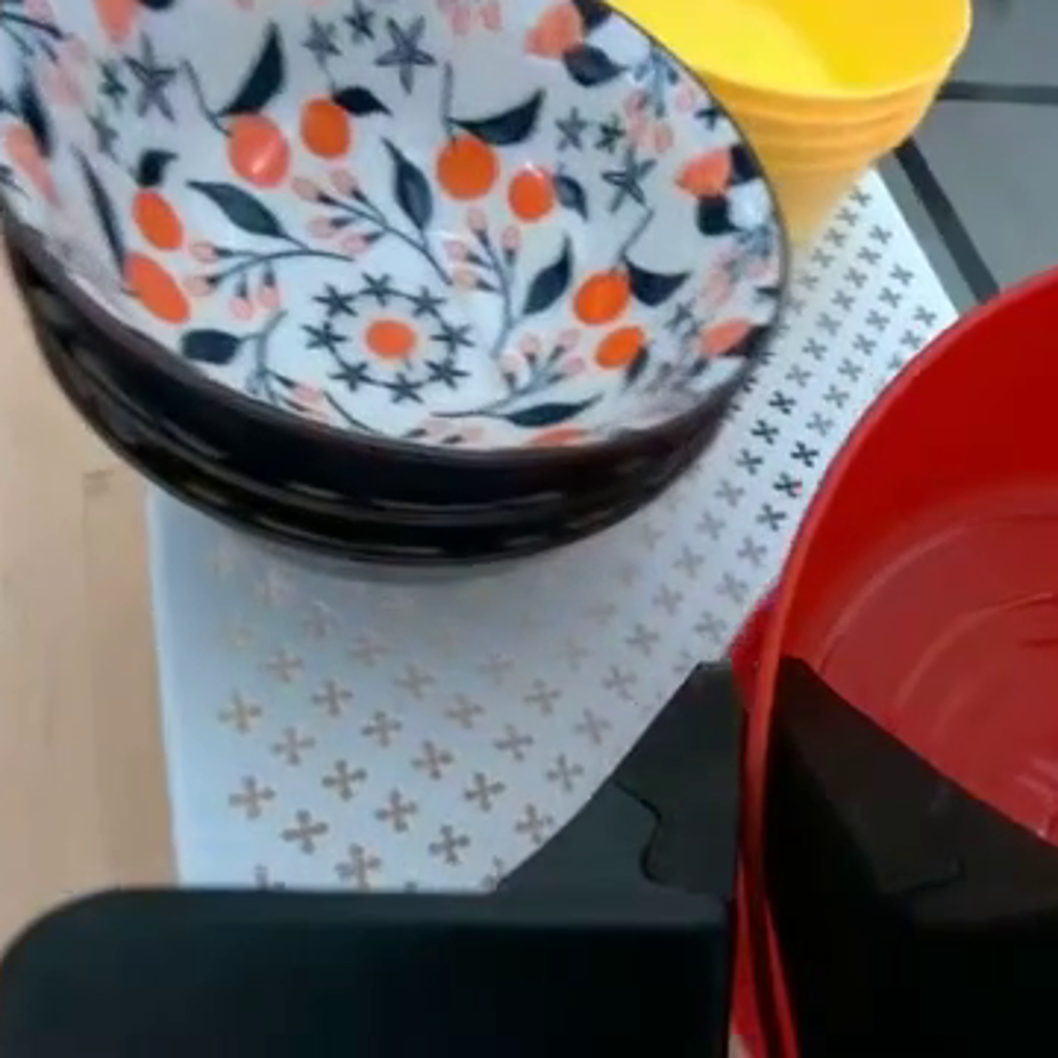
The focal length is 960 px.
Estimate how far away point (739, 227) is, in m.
0.169
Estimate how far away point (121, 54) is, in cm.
15.2
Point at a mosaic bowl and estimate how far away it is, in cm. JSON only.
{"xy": [392, 216], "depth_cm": 19.8}
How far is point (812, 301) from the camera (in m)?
0.267
